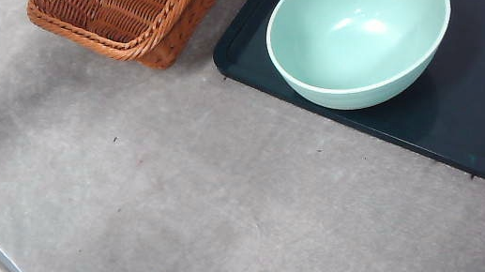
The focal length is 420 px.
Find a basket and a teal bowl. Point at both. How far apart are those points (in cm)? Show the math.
Basket: at (126, 11), depth ~ 46.6 cm
Teal bowl: at (356, 30), depth ~ 34.9 cm
Offset across the image ~ 22.0 cm
Depth offset = 46.6 - 34.9 = 11.7 cm
Straight-line distance = sqrt(offset across the image**2 + depth offset**2) = sqrt(22.0**2 + 11.7**2) = 24.9 cm
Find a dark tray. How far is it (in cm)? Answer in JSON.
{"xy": [443, 118], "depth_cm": 30.2}
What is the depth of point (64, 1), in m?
0.47
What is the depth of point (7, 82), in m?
0.51
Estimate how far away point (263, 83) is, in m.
0.37
